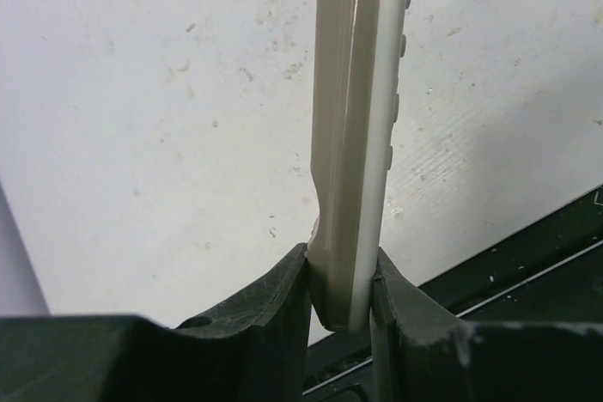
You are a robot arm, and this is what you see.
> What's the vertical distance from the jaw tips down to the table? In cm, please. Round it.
16
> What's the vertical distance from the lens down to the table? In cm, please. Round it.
30
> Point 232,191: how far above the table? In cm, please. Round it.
0
